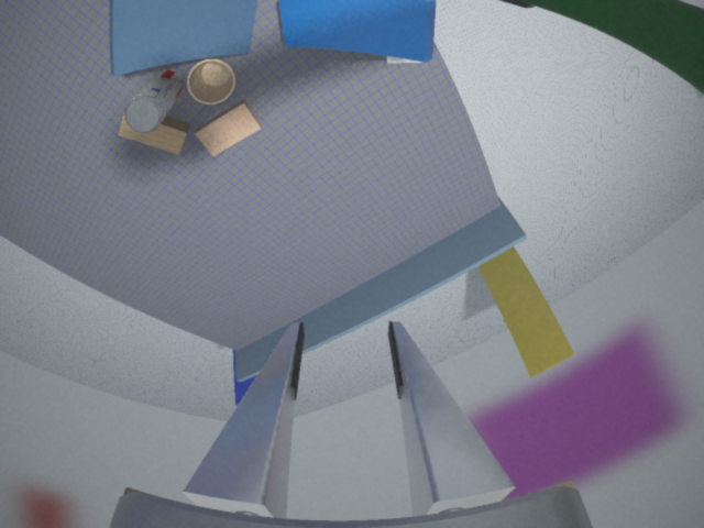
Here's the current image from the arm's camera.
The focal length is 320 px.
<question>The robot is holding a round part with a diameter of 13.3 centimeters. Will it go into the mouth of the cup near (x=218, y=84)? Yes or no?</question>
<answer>no</answer>
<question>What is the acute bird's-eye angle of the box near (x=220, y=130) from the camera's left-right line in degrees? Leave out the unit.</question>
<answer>21</answer>
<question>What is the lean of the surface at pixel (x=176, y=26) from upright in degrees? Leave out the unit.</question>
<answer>55</answer>
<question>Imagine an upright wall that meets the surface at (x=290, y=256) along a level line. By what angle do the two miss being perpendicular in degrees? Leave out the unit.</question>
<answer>0</answer>
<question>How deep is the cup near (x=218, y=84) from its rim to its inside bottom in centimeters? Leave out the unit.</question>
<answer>4.7</answer>
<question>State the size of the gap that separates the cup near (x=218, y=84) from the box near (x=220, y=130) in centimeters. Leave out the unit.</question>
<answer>3.5</answer>
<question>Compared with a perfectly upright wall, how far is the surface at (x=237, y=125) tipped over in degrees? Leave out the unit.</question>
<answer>90</answer>
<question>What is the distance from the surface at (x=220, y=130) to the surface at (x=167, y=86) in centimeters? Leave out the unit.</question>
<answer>13.1</answer>
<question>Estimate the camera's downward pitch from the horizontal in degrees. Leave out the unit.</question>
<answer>38</answer>
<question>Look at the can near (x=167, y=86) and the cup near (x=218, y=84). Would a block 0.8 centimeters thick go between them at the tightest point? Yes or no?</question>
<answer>yes</answer>
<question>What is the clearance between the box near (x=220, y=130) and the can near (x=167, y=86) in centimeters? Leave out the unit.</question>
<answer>6.9</answer>
